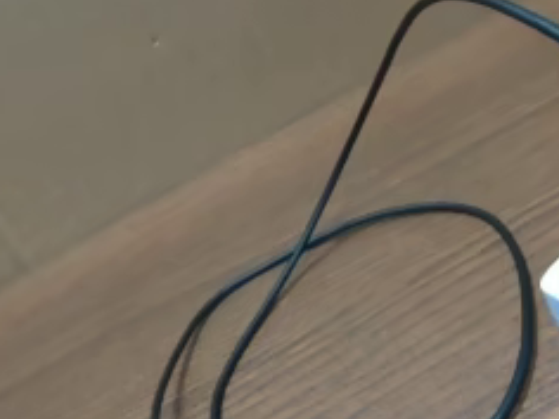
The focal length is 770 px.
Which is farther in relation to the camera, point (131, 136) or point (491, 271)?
point (131, 136)

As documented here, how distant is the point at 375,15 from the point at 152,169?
0.722ft

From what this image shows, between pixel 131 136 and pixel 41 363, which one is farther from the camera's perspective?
pixel 131 136

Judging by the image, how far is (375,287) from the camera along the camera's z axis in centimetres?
41.5

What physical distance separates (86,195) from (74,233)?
36 mm

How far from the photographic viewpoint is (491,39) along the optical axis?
22.86 inches

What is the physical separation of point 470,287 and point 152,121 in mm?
324

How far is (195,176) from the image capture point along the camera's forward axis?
634 mm

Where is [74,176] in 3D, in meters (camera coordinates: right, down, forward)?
(-0.169, -0.028, 0.624)

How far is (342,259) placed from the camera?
17.62 inches

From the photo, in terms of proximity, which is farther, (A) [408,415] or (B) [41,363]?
(B) [41,363]

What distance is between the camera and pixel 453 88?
21.55 inches

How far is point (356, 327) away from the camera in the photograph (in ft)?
1.298

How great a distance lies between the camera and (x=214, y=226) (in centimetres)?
55.0

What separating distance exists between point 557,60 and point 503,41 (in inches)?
2.60

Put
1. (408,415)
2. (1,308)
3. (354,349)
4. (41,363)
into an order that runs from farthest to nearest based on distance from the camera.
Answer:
(1,308), (41,363), (354,349), (408,415)

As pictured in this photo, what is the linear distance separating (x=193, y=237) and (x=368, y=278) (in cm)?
17.1

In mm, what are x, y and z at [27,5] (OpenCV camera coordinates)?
(-192, -155, 562)

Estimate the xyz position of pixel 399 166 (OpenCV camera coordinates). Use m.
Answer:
(0.076, -0.028, 0.500)

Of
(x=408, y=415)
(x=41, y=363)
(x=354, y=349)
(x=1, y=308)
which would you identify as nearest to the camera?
(x=408, y=415)

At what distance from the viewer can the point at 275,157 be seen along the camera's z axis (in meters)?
0.593

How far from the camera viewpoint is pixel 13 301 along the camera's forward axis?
0.606 metres

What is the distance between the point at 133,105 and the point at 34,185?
0.107m
